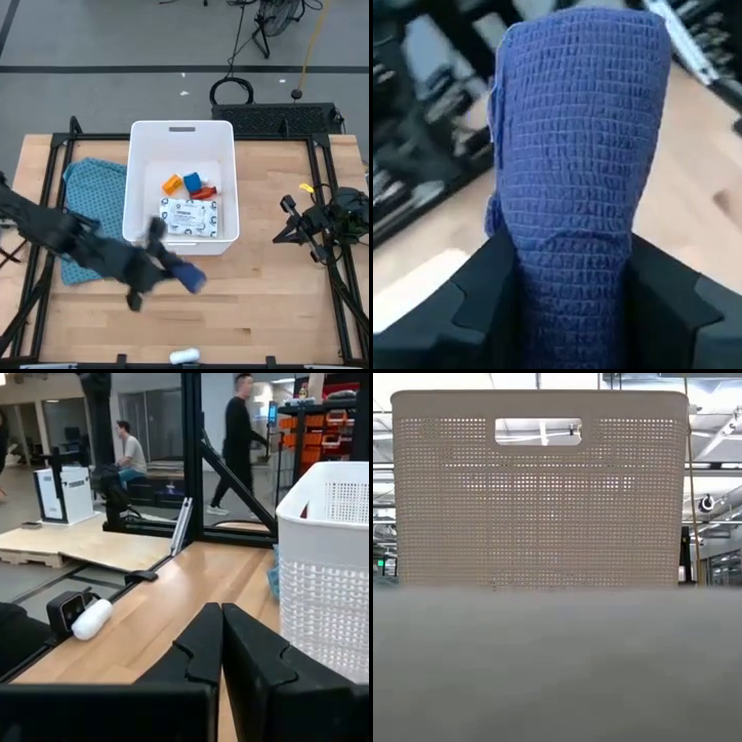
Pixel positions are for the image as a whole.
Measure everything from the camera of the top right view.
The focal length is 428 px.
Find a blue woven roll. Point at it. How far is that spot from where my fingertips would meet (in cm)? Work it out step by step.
Where the fingertips would meet: pixel (555, 237), depth ≈ 11.0 cm
Blue woven roll: pixel (581, 171), depth ≈ 8.7 cm
Ahead = object depth − fingertip depth = 8.7 − 11.0 = -2.3 cm
Right of the fingertips ≈ 0.3 cm
Down from the fingertips ≈ -1.7 cm
Straight-line distance = √(ahead² + right² + down²) = √((-2.3)² + 0.3² + (-1.7)²) = 2.9 cm
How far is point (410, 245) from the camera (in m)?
0.635
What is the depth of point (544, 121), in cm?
9.1
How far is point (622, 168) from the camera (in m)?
0.088
